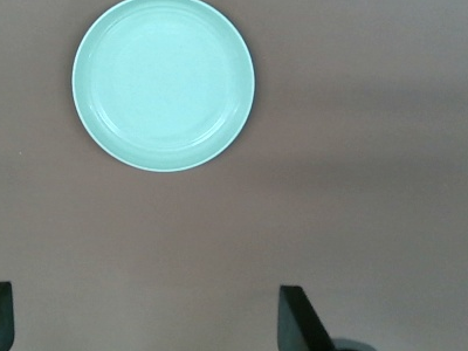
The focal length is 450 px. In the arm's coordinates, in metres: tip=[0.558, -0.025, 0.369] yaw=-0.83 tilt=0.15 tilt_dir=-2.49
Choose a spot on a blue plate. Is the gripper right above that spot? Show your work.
Blue plate: at (165, 75)
Going straight down, the gripper lands at: (170, 97)
Error right in the image ≈ -0.005 m
Error up in the image ≈ 0.025 m
Image right, in the arm's axes = (cos(yaw), sin(yaw)) = (cos(-0.83), sin(-0.83)) = (0.675, -0.738)
Image up, in the arm's axes = (-sin(yaw), cos(yaw)) = (0.738, 0.675)
Move = error right × image right + error up × image up = -0.005 × (0.675, -0.738) + 0.025 × (0.738, 0.675) = (0.015, 0.021) m
Goal = tip + move = (0.558, -0.025) + (0.015, 0.021) = (0.573, -0.004) m
Length of the move = √(0.015² + 0.021²) = 0.026 m
Lined up (within 0.02 m)? 0.026 ≥ 0.02, so no
